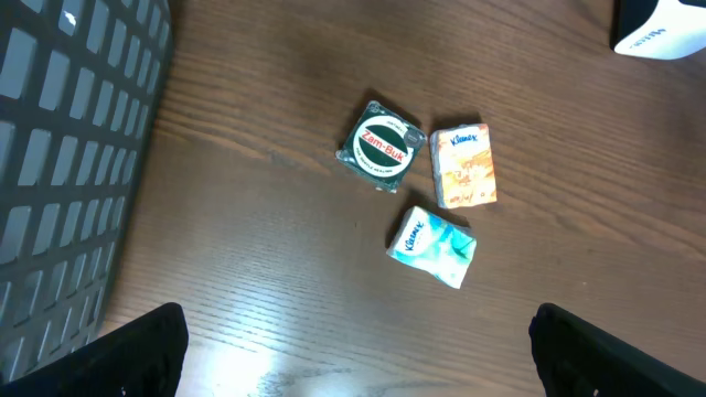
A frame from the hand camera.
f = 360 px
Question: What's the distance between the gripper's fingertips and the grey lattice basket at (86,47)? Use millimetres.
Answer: I'd put it at 192 millimetres.

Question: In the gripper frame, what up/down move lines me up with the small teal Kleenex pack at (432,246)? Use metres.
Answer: It's 0.108 metres down.

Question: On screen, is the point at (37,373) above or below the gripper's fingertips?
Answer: The point at (37,373) appears below the gripper's fingertips in the image.

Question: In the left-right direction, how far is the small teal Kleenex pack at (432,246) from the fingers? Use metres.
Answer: Close to 0.070 metres to the right.

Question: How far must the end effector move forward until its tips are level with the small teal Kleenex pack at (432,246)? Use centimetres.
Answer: 20.0 centimetres forward.

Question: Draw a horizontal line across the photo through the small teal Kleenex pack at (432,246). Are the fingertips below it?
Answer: Yes.

